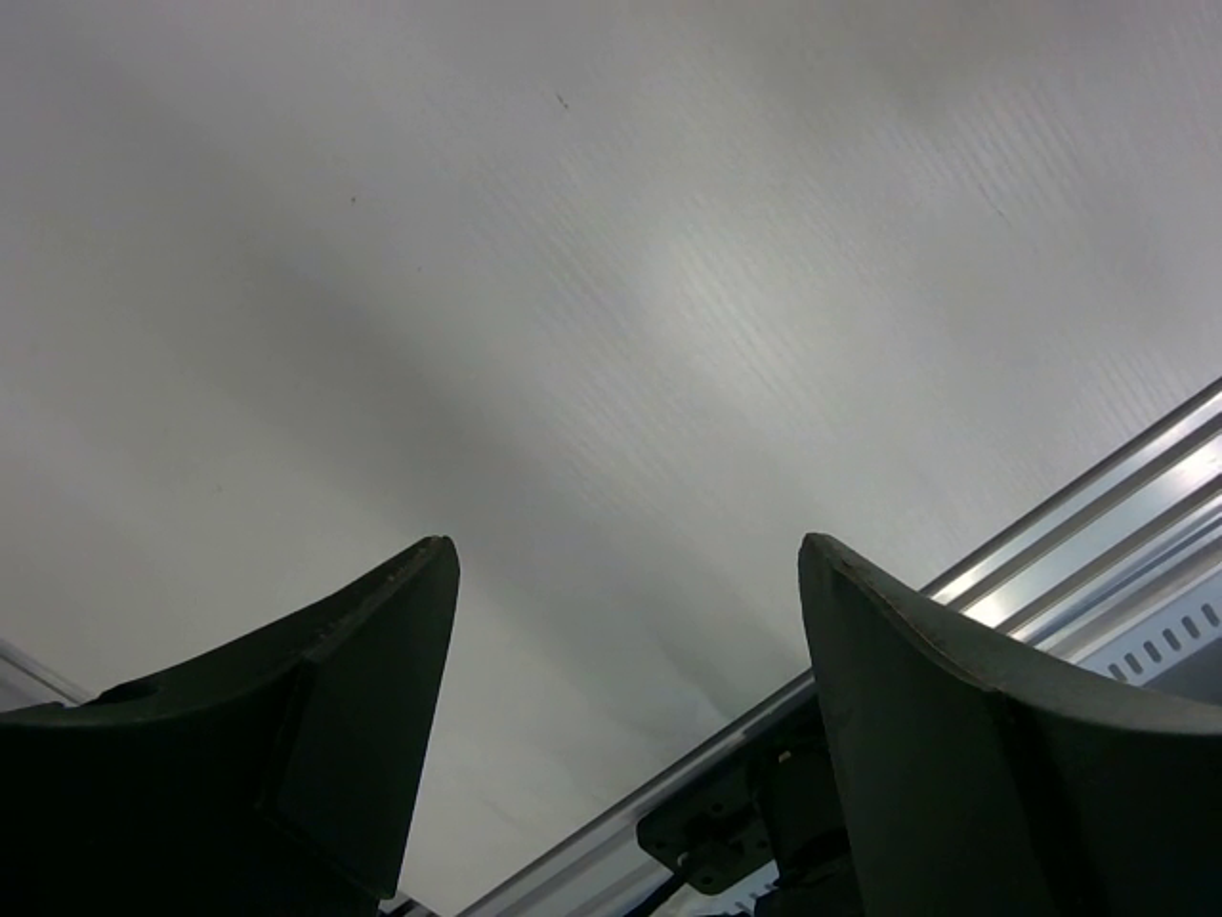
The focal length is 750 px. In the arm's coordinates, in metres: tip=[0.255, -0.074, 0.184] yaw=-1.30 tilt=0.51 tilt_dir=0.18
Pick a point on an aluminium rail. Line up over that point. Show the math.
Aluminium rail: at (1070, 554)
Where the gripper would land: (610, 360)
Offset right in the image ≈ 0.222 m
Offset up in the image ≈ -0.103 m
Image right, in the arm's axes = (cos(yaw), sin(yaw)) = (cos(-1.30), sin(-1.30)) = (0.267, -0.964)
Image up, in the arm's axes = (-sin(yaw), cos(yaw)) = (0.964, 0.267)
Move = offset right * image right + offset up * image up = 0.222 * (0.267, -0.964) + (-0.103) * (0.964, 0.267) = (-0.040, -0.242) m
Target = tip + move = (0.255, -0.074) + (-0.040, -0.242) = (0.215, -0.316) m
Distance to move = sqrt((-0.040)^2 + (-0.242)^2) = 0.245 m
Already lined up (within 0.02 m)? 0.245 >= 0.02, so no
